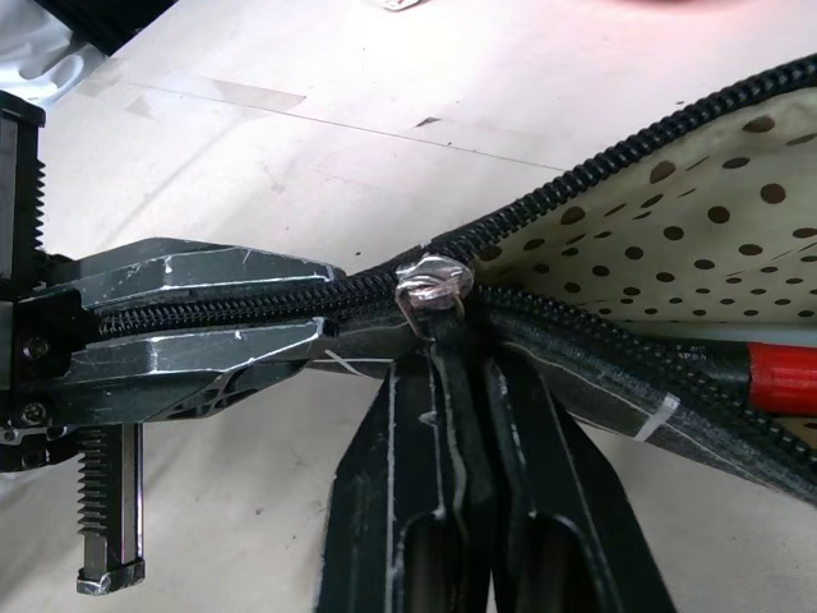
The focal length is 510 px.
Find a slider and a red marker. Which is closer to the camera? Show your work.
Slider: at (432, 277), depth ≈ 7.2 cm
Red marker: at (781, 379), depth ≈ 10.7 cm
Compare the depths: 7.2 < 10.7
Answer: slider
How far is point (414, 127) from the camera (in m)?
0.28
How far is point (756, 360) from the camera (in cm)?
10.9
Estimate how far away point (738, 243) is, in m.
0.09
